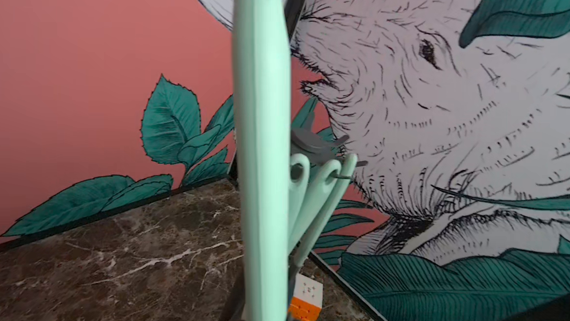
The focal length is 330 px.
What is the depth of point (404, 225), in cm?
70.1
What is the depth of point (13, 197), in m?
0.54
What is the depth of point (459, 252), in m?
0.64
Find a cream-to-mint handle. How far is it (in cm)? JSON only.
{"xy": [258, 39], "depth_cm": 6.4}
